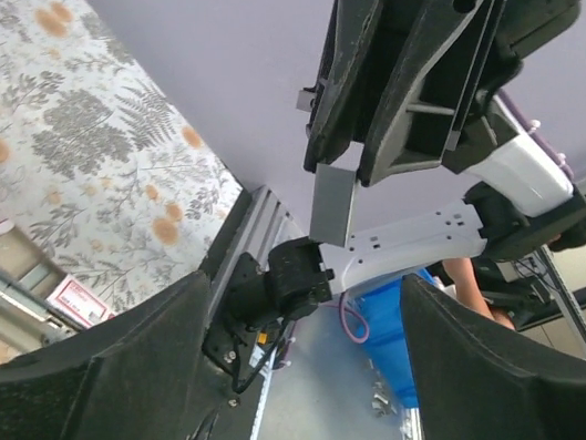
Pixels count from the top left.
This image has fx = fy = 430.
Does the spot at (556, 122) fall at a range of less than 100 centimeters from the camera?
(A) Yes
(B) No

(A)

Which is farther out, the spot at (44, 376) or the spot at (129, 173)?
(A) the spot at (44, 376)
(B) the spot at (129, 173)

(B)

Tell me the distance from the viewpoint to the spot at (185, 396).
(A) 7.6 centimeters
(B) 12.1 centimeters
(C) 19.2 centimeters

(B)

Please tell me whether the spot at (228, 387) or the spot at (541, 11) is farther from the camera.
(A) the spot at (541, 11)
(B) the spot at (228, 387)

(B)

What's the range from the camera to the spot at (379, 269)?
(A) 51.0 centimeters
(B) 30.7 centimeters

(A)

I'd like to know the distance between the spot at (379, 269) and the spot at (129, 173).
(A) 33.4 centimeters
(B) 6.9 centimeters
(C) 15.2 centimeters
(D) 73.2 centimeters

(A)

